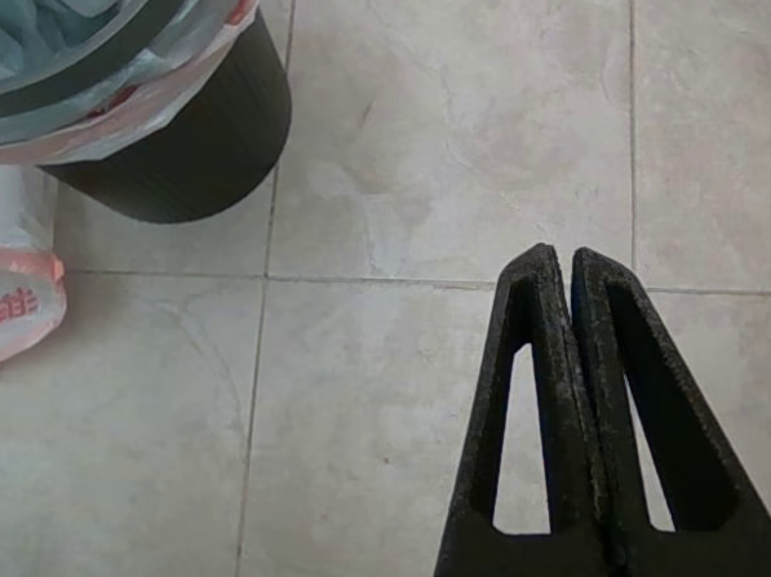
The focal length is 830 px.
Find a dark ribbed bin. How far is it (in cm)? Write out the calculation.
Pixel: (204, 160)
Edge pixels: (109, 206), (286, 81)
Span in pixels = sqrt((286 - 109)^2 + (206 - 81)^2) = 217 px
True span: about 16.9 cm
Distance from the camera = focal length * true span / span in pixels = 830 * 16.9 / 217 = 64.6 cm
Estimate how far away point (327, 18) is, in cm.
74.0
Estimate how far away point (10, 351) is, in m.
0.653
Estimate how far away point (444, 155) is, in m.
0.717
